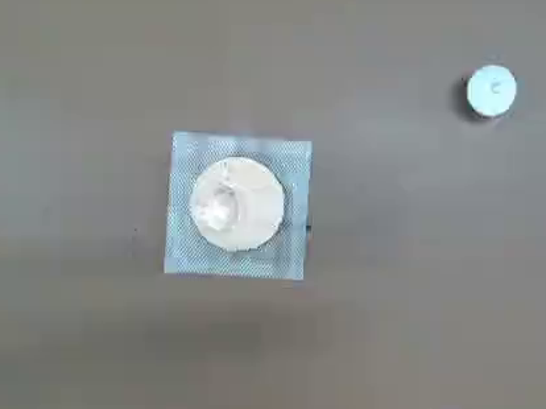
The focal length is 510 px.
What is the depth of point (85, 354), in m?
0.604
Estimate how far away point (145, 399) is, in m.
0.607
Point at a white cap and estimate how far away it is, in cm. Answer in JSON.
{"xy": [491, 87], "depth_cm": 53.0}
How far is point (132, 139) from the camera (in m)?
0.581
